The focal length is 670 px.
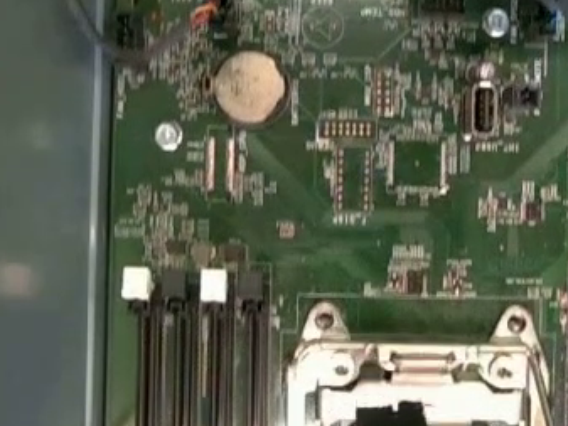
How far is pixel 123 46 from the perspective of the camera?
188 mm

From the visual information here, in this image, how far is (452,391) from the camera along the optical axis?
188 millimetres

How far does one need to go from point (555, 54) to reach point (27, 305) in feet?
0.507

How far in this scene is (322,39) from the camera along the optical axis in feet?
0.629

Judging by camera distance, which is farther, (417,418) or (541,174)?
(541,174)

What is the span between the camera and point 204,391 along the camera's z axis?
19.9cm

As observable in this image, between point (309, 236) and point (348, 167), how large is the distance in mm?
23

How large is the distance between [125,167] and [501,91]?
0.364 feet

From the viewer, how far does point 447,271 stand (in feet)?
0.633

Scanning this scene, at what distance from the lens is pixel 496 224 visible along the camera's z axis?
0.191 m

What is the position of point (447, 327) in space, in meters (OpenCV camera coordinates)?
(0.048, 0.033, 0.194)

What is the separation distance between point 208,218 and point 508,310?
0.091 metres

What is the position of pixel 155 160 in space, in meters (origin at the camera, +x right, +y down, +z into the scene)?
(-0.037, -0.015, 0.198)

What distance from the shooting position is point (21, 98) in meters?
0.149

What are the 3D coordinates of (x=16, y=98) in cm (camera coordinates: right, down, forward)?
(-5.7, -2.5, 14.7)

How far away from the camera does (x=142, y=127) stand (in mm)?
198

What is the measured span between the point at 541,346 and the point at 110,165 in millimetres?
136

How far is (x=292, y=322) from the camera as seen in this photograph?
19.7cm

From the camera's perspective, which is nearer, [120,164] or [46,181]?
[46,181]

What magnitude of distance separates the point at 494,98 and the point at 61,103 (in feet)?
0.368
